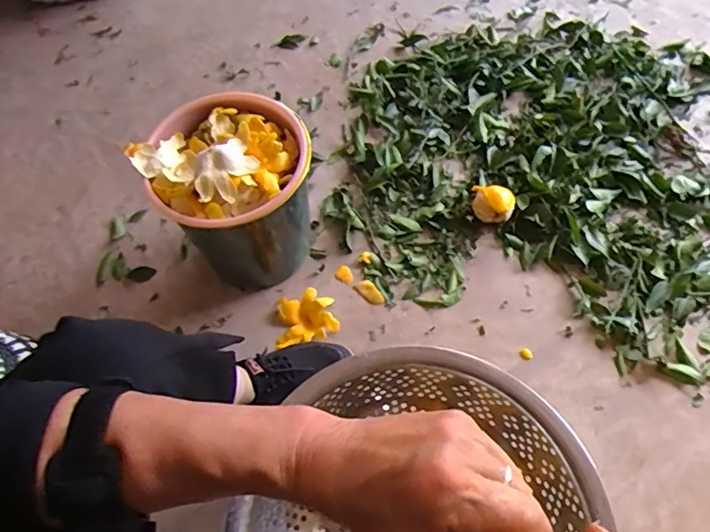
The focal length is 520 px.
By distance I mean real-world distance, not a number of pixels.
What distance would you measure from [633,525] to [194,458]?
653 mm

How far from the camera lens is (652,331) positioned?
0.80m

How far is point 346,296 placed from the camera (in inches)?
33.21

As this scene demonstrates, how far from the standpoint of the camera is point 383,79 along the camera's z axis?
104.9cm

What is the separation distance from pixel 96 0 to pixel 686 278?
51.24 inches

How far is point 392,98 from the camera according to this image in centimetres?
103.1

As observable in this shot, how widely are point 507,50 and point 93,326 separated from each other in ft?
3.29

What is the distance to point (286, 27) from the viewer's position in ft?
3.73

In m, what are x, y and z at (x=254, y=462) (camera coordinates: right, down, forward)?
(-0.050, 0.098, 0.260)

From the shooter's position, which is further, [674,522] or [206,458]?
[674,522]

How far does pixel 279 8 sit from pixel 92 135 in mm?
488

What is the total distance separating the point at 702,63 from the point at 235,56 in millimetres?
952

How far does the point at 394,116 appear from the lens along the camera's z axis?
1013 millimetres

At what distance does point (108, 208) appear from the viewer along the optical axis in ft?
3.10

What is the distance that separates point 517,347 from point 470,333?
73 millimetres

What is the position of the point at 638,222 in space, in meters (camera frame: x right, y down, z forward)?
(0.478, -0.073, 0.882)

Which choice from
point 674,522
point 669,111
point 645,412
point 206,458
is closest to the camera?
point 206,458

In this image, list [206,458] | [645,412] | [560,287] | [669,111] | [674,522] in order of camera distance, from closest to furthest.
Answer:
[206,458] < [674,522] < [645,412] < [560,287] < [669,111]

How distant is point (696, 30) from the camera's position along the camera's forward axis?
110.4 cm

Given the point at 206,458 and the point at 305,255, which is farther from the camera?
the point at 305,255

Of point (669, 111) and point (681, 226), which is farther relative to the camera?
point (669, 111)

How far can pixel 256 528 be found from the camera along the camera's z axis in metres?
0.61

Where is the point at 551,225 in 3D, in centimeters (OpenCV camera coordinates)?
(32.8, -6.8, 87.4)
